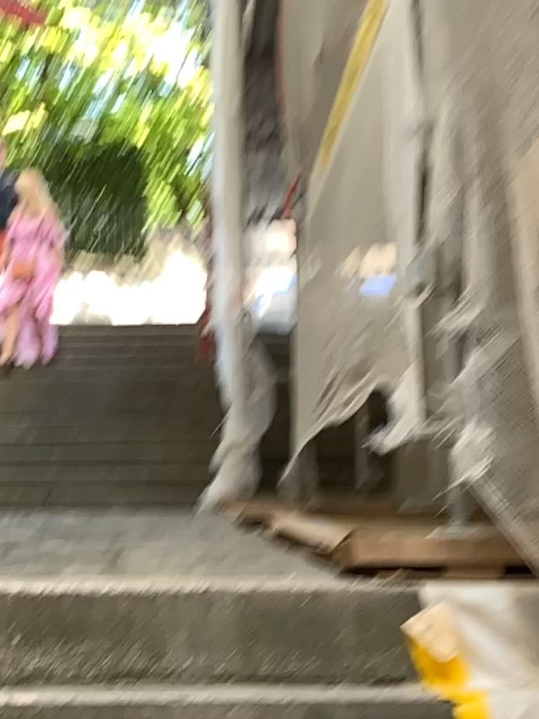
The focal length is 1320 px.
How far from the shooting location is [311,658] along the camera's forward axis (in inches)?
88.3

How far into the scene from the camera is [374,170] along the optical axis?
12.2 ft

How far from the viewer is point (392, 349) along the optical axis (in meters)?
3.28

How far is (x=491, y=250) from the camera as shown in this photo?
7.52 feet

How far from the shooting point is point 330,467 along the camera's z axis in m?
4.45

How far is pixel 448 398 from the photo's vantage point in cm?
261

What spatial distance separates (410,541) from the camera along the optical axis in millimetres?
2516

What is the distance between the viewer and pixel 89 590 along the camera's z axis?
2.22 metres
